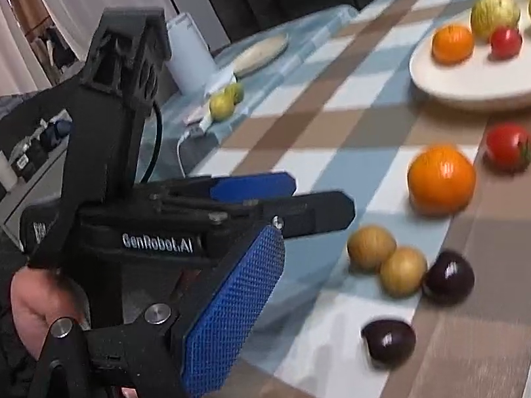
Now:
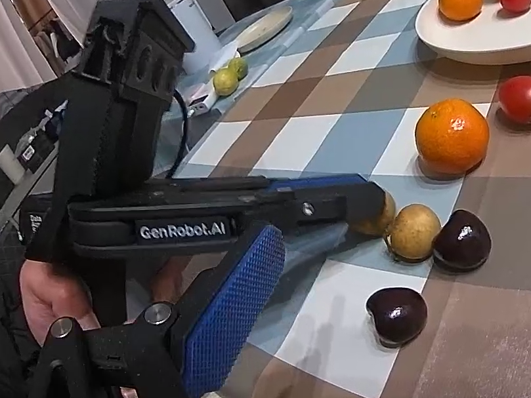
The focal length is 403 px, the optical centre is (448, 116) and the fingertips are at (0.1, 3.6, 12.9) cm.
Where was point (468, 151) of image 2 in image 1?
[455, 193]
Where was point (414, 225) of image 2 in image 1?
[405, 263]
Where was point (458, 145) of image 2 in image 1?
[446, 187]
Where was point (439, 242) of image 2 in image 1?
[427, 278]
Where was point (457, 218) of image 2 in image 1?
[444, 256]
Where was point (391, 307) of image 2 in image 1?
[383, 334]
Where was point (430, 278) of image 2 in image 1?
[419, 311]
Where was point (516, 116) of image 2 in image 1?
[501, 161]
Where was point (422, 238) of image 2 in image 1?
[412, 275]
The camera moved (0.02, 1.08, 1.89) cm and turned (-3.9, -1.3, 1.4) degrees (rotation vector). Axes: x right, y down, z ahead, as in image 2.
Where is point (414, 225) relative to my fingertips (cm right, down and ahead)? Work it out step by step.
Same point in image 1: (405, 263)
Lens distortion: small
With the camera's turn undone = (405, 263) rotated by (3.9, 1.3, -1.4) degrees = (418, 233)
Disparity in y = 233 - 225 = 8 px, too small to triangulate
Depth ≈ 18.3 cm
Right of the camera ≈ -1.6 cm
Down from the camera ≈ 5.1 cm
Offset = (right, down, depth) - fingertips = (-1.6, 5.1, 18.3) - (0.1, 3.6, 12.9) = (-1.7, 1.5, 5.4) cm
Between the fingers? no
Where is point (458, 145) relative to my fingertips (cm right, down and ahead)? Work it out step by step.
Same point in image 1: (446, 187)
Lens distortion: too large to triangulate
Depth ≈ 21.3 cm
Right of the camera = (x - centre x) × depth / focal length = (458 - 448) × 21.3 / 403 = 0.5 cm
Down from the camera = (y - centre y) × depth / focal length = (145 - 116) × 21.3 / 403 = 1.5 cm
Offset = (right, down, depth) - fingertips = (0.5, 1.5, 21.3) - (0.1, 3.6, 12.9) = (0.4, -2.1, 8.4) cm
Between the fingers? no
